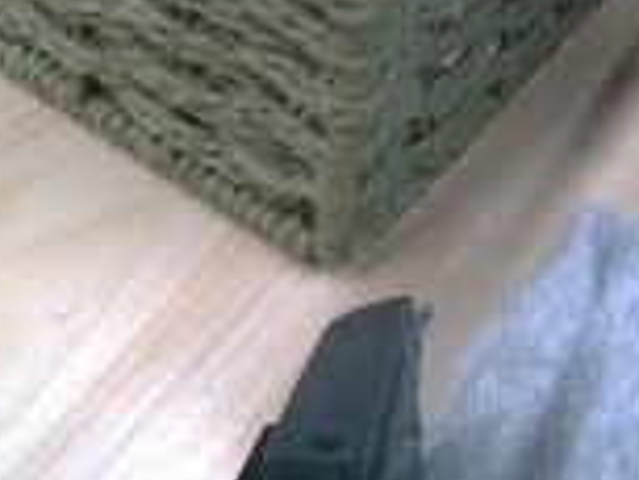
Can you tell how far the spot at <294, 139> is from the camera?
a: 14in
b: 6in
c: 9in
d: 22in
b
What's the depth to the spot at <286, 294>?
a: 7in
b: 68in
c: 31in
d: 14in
a
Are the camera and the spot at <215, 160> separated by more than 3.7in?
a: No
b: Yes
b
